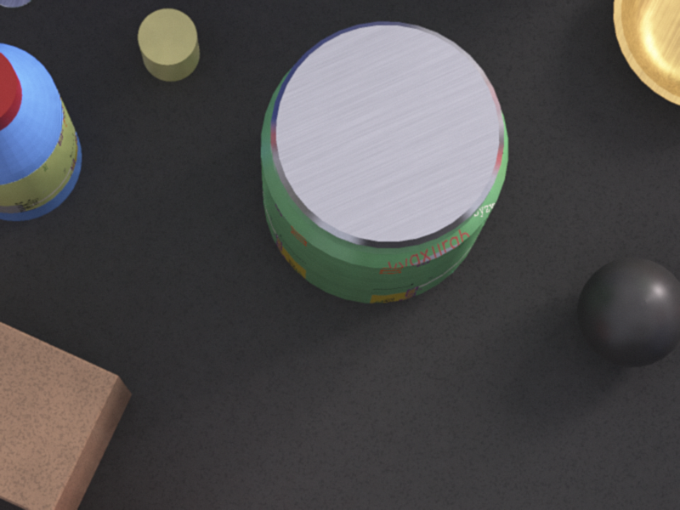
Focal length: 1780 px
Between the cylinder seen at x=168, y=44 and the jar seen at x=382, y=161, how far is it? -> 13.1 cm
What's the camera depth reading for the cylinder seen at x=168, y=44? -> 70.8 cm
What depth does the camera see point x=609, y=308 at? -> 67.7 cm
